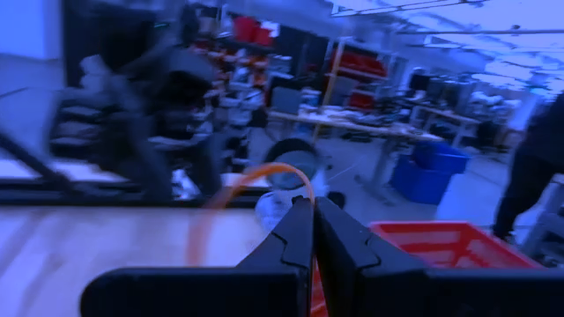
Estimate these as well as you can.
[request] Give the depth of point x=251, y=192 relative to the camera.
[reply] Approximately 0.681 metres
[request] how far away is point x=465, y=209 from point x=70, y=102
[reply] Approximately 3.776 metres
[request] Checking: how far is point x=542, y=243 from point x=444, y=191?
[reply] Approximately 1.000 metres
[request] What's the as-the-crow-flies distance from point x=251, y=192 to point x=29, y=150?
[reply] Approximately 0.416 metres
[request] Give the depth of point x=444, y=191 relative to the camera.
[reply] Approximately 3.069 metres
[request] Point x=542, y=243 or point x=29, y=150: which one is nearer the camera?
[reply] Point x=29, y=150
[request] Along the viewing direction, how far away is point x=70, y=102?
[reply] Approximately 0.207 metres
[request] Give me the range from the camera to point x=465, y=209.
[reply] Approximately 3.205 metres
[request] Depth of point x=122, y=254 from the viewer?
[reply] Approximately 0.436 metres
